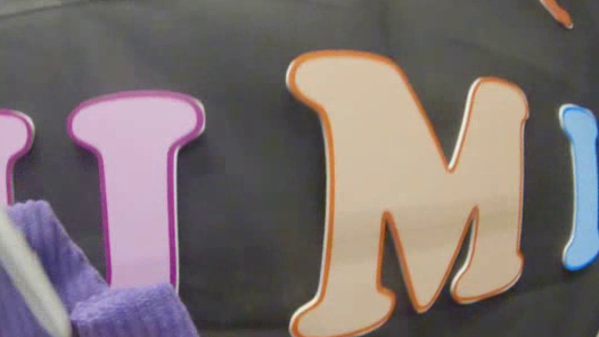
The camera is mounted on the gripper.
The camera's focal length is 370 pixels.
**Question:** Which of the spot at <130, 51> and the spot at <388, 19> is the camera farther from? Answer in a sentence.
**Answer:** Checking the spot at <130, 51> against the spot at <388, 19>, the farther from the camera turns out to be the spot at <388, 19>.

**Question:** Which of the spot at <433, 206> and the spot at <112, 116> is the camera farther from? Answer in a sentence.
**Answer:** Checking the spot at <433, 206> against the spot at <112, 116>, the farther from the camera turns out to be the spot at <433, 206>.

**Question:** Which of the spot at <261, 92> and the spot at <91, 123> is the camera farther from? Answer in a sentence.
**Answer:** Checking the spot at <261, 92> against the spot at <91, 123>, the farther from the camera turns out to be the spot at <261, 92>.

**Question:** How far does the spot at <106, 105> lie from the point of view of this shot? Roughly is fine. Answer in a sentence.
**Answer:** The distance from the camera to the spot at <106, 105> is 27 cm.

